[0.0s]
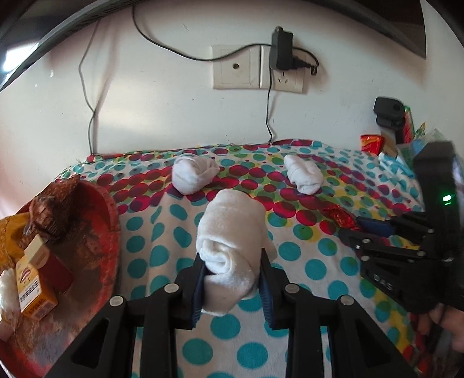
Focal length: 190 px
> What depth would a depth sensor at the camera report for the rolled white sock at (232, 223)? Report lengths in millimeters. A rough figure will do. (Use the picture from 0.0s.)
About 99 mm
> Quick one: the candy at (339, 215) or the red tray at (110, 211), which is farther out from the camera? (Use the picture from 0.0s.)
The candy
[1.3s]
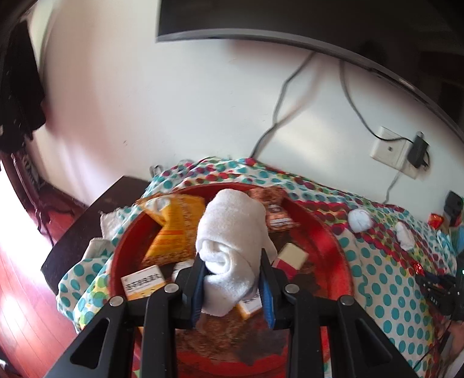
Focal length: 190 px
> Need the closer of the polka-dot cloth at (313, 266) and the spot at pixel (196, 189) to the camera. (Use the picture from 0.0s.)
The polka-dot cloth at (313, 266)
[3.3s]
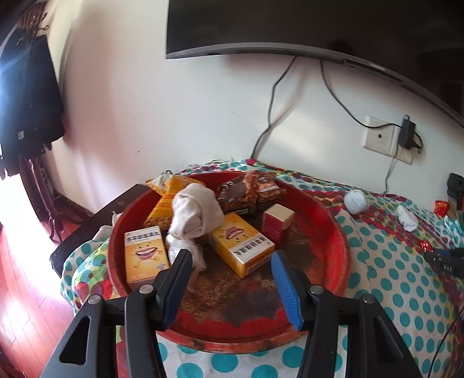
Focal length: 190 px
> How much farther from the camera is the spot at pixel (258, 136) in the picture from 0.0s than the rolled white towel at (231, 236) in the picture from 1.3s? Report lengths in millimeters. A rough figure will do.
278 mm
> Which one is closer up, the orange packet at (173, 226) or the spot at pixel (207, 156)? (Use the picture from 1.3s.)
The orange packet at (173, 226)
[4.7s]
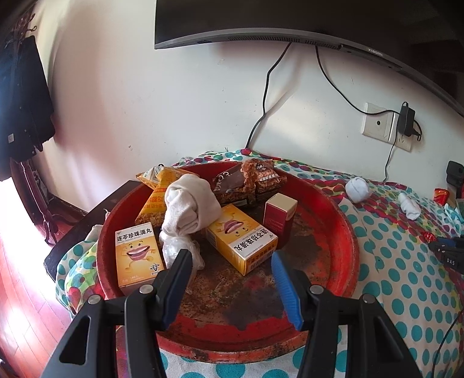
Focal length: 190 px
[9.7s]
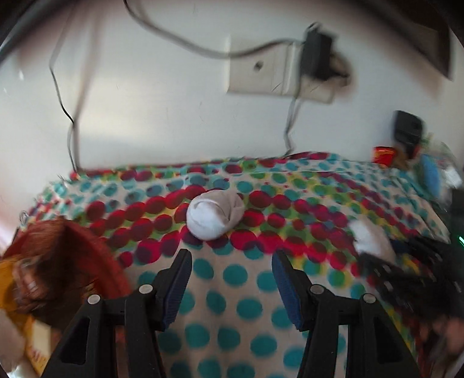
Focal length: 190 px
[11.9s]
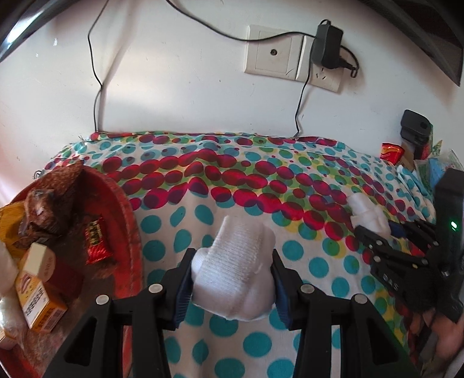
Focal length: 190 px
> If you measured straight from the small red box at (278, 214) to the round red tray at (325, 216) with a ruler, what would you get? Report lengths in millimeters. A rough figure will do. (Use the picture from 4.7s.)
About 111 mm
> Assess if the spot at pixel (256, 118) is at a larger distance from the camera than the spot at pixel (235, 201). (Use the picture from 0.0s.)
Yes
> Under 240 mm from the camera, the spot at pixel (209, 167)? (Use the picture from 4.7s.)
No
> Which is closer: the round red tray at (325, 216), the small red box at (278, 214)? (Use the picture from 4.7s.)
The small red box
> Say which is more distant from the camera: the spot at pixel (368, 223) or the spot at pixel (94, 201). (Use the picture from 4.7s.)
The spot at pixel (94, 201)
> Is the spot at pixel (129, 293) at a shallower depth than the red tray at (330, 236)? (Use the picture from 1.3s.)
Yes
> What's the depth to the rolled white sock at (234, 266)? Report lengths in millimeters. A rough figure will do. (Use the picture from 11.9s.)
About 84 mm
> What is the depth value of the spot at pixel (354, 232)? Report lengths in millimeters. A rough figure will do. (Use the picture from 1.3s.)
About 312 mm
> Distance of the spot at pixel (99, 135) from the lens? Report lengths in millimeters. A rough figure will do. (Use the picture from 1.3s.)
About 588 mm
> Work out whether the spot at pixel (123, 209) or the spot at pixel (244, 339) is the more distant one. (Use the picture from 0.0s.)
The spot at pixel (123, 209)
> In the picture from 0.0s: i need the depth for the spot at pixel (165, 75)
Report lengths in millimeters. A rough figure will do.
About 277 mm
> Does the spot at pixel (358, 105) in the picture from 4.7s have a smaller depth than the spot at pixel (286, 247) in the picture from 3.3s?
No
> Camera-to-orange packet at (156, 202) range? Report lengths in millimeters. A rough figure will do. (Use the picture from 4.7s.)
About 226 mm
